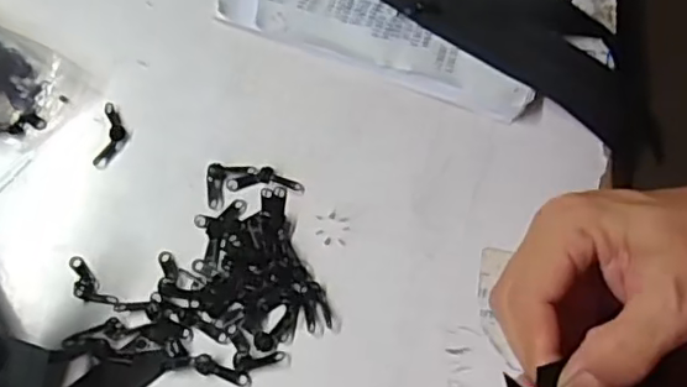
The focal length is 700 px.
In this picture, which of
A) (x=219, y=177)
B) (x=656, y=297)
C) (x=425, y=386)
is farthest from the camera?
(x=219, y=177)

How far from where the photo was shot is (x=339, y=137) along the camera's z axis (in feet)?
1.38

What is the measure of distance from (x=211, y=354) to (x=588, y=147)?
240 mm

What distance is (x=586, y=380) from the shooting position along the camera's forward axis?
0.950 feet

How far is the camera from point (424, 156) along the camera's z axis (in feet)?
1.36

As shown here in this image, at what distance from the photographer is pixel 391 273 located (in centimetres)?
38.5

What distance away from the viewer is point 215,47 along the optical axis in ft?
1.47

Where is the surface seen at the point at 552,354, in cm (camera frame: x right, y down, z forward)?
(8.5, 6.5, 29.9)

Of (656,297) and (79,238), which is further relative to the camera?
(79,238)

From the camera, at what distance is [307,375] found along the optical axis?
0.36 metres

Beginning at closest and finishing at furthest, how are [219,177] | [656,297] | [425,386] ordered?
[656,297]
[425,386]
[219,177]

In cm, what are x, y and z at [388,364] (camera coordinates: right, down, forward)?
(2.2, 8.5, 36.4)

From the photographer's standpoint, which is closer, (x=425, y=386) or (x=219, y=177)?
(x=425, y=386)

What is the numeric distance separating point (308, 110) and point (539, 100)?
0.14 metres

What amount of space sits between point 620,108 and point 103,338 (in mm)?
326

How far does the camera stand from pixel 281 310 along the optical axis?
14.68 inches

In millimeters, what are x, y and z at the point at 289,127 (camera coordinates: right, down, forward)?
(-33, -40, 421)

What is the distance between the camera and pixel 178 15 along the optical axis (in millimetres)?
459

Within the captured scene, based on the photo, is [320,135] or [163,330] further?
[320,135]

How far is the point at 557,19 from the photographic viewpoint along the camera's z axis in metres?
0.44

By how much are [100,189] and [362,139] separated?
6.23 inches

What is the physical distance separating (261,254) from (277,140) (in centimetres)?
7.3

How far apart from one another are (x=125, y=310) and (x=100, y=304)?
15 mm
